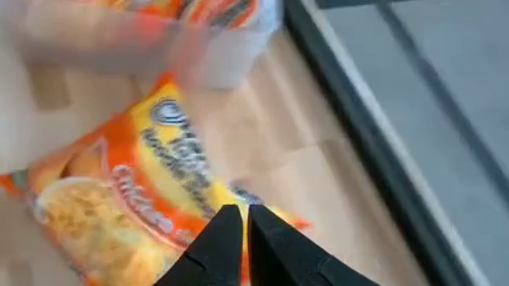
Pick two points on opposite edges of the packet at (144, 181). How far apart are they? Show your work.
Physical span ≈ 9.7 cm
Endpoints: (56, 244), (200, 142)
Apparent span = sqrt((200 - 56)^2 + (244 - 142)^2) = 176 px
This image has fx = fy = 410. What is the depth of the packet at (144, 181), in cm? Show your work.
Depth = focal length * physical span / apparent span = 410 * 9.7 / 176 = 22.6 cm
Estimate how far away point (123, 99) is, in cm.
28.4
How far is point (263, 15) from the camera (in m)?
0.253
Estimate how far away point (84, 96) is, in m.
0.280
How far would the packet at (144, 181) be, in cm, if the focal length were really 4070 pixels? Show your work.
Depth = focal length * physical span / apparent span = 4070 * 9.7 / 176 = 224.3 cm
